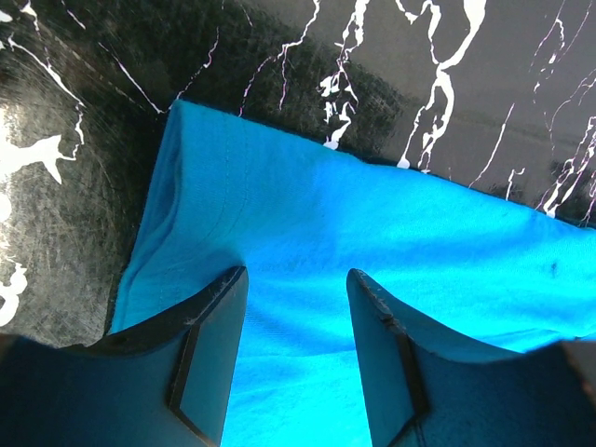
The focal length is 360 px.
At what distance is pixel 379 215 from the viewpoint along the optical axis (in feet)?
0.538

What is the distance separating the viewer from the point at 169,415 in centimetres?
6.8

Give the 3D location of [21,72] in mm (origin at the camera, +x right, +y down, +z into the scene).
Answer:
(-73, -41, 95)

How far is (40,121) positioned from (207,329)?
0.075 metres

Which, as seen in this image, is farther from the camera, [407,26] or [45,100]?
[407,26]

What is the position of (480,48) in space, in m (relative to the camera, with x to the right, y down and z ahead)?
(0.077, -0.076, 0.153)

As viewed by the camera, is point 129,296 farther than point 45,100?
Yes

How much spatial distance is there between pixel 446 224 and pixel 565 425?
161 millimetres

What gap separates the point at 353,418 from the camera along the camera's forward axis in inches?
9.31

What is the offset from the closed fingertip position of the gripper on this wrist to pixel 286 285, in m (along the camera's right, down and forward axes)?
(-0.004, 0.007, 0.013)

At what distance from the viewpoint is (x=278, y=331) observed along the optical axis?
0.567ft

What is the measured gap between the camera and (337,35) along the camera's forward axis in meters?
0.125

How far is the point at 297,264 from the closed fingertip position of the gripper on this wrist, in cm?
1.0

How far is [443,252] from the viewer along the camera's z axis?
194 millimetres

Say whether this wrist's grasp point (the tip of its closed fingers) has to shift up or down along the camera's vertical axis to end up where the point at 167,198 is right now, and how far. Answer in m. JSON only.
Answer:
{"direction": "up", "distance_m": 0.029}

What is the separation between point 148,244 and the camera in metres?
0.126

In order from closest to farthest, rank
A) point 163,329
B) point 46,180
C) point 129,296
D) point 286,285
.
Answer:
point 163,329 < point 46,180 < point 129,296 < point 286,285

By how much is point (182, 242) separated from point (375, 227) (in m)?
0.086

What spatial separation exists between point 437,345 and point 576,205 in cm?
23.9

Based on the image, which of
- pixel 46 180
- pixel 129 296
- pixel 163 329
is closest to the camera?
pixel 163 329

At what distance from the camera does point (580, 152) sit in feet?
0.715

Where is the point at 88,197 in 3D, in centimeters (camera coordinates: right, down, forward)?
(-6.7, -0.9, 11.5)

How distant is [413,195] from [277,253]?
2.71 inches

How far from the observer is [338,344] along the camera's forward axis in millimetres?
194

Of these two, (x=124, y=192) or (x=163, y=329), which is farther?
(x=124, y=192)

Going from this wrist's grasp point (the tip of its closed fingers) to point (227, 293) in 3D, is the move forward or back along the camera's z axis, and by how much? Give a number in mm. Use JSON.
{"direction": "back", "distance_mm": 34}

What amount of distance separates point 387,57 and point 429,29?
0.021 m
